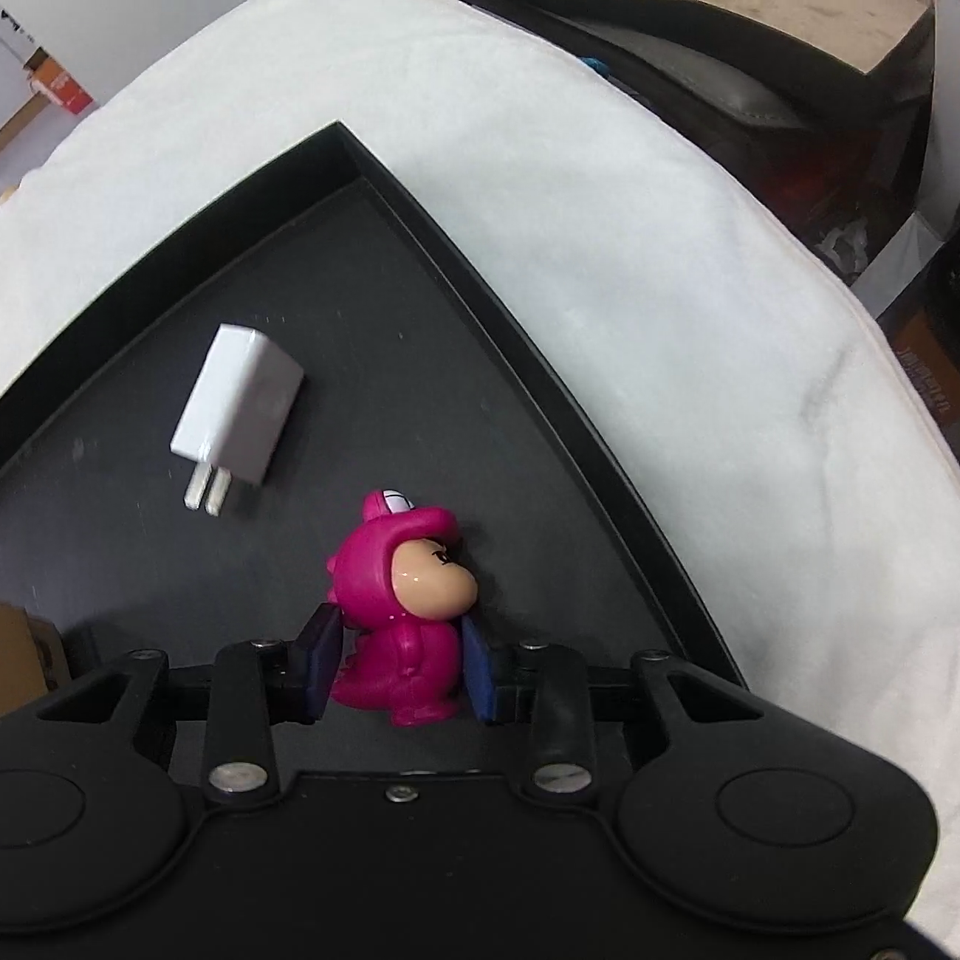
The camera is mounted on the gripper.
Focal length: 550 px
> Straight-line distance, the white cloth at pixel (757, 408) to the white charger at pixel (248, 385)? Tell me briefly.
~0.162 meters
> which is deeper the black tray at pixel (60, 515) or the white charger
Answer in a sentence.
The black tray is the farther one.
> How far does the white charger extend at its longest? Answer in a sentence.
It measures roughly 0.062 meters.
> Distance of the white cloth at pixel (757, 408) from the lens? Tell me briefly.
Around 0.145 meters.
